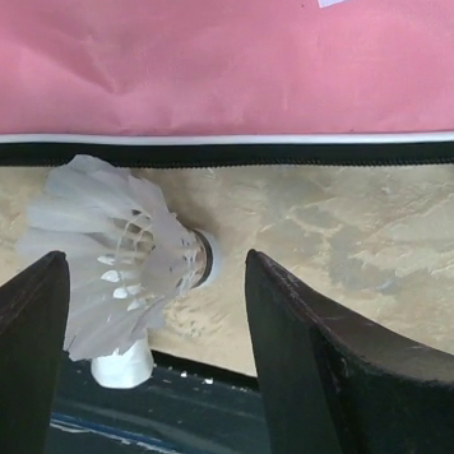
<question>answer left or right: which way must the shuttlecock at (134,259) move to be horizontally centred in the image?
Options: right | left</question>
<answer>right</answer>
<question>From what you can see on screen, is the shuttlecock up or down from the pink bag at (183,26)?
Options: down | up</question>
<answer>down</answer>
